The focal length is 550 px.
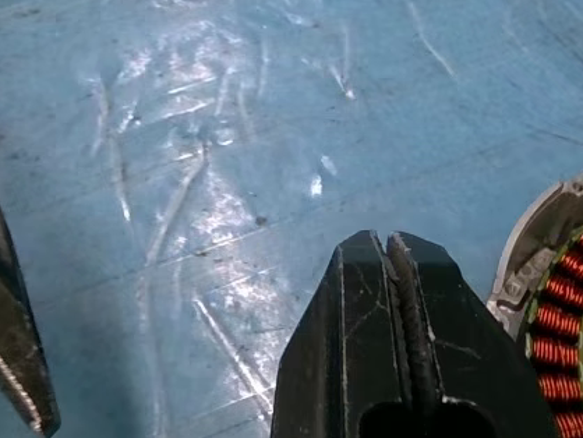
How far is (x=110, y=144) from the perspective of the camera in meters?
0.170

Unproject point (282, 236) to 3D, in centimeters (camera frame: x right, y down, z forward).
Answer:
(-0.2, 0.4, 14.3)

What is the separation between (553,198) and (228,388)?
0.269 feet

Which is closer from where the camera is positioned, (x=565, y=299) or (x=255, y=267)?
(x=565, y=299)

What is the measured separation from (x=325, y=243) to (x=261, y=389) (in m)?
0.039

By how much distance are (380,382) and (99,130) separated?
140 mm

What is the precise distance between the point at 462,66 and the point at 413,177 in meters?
0.052

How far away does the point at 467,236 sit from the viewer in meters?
0.136

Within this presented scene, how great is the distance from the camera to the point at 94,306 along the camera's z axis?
137 mm

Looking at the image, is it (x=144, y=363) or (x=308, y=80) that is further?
(x=308, y=80)

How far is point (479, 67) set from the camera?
0.570 feet

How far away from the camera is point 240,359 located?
0.125m

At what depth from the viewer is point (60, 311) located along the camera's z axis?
137mm

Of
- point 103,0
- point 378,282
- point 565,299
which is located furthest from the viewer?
point 103,0

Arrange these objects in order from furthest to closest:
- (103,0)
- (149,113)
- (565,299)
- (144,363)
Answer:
(103,0) → (149,113) → (144,363) → (565,299)

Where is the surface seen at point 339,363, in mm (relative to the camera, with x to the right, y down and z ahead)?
(6, 17, 65)

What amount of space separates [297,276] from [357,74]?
7.7cm

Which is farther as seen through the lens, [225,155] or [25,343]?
[225,155]

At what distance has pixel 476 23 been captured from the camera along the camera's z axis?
18.9 cm

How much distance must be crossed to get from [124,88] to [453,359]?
0.508 feet

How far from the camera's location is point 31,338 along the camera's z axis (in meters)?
0.085

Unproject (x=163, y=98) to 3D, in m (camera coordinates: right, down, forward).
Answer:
(-0.041, -0.039, 0.180)

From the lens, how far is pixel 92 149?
0.169 m
